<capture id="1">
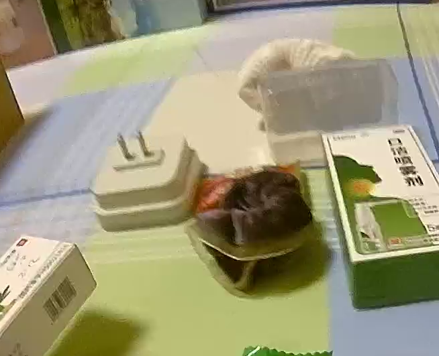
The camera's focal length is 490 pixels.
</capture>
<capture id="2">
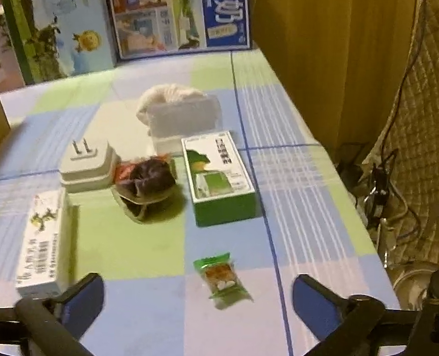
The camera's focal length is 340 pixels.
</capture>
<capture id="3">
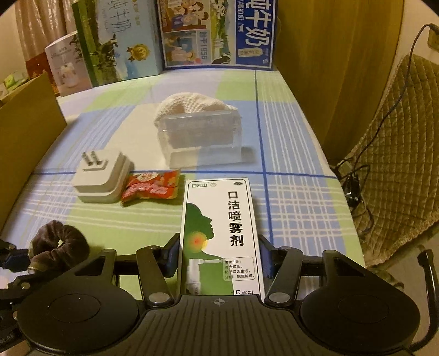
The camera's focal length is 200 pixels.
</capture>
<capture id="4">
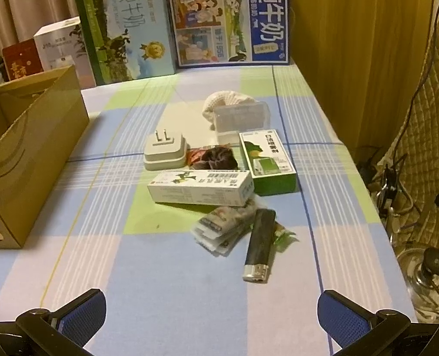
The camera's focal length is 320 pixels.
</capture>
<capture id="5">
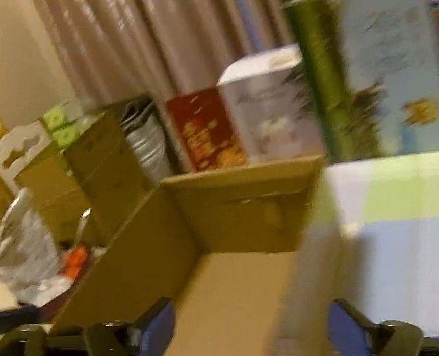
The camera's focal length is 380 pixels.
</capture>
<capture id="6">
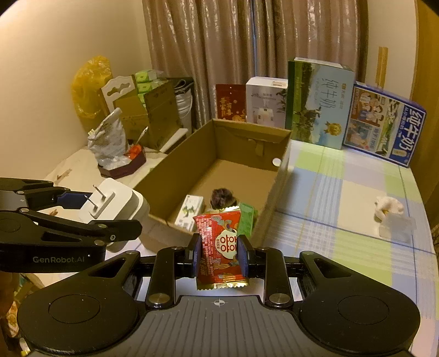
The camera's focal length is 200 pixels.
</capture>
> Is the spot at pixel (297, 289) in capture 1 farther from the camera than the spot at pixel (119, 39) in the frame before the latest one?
No.
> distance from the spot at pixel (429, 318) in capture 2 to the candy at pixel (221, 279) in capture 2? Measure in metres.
0.194 meters.
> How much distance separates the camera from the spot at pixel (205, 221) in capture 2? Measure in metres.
0.314 meters.
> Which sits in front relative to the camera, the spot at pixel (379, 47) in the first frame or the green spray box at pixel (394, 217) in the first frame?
The green spray box at pixel (394, 217) in the first frame.
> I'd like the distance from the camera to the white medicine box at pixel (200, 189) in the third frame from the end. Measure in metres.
0.366 meters.
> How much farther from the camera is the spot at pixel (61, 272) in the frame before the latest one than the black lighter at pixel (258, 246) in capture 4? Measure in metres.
0.778 meters.
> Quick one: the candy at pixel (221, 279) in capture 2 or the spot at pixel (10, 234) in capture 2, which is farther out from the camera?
The spot at pixel (10, 234) in capture 2.
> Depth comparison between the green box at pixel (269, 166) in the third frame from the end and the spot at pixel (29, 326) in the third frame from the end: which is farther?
The green box at pixel (269, 166) in the third frame from the end.
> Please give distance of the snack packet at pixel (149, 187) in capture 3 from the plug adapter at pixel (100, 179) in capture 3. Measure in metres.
0.057 meters.
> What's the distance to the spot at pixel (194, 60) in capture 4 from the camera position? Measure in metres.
0.772 meters.
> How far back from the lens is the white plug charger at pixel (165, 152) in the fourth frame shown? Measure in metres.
0.458 meters.
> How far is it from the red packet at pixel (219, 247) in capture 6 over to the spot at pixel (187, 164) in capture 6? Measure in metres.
0.350 meters.
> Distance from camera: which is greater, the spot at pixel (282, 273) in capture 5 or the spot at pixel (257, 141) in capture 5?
The spot at pixel (257, 141) in capture 5.
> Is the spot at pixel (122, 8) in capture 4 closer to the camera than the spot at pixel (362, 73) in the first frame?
No.
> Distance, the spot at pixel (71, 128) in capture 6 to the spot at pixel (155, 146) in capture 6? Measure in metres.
0.784 meters.
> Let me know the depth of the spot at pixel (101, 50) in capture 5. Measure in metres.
1.752 meters.
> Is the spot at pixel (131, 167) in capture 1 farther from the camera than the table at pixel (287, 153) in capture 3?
Yes.
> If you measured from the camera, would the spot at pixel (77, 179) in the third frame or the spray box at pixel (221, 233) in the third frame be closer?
The spray box at pixel (221, 233) in the third frame.
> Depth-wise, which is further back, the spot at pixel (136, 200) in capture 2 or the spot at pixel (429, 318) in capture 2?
The spot at pixel (136, 200) in capture 2.
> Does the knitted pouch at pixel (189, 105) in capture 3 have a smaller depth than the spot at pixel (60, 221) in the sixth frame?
No.
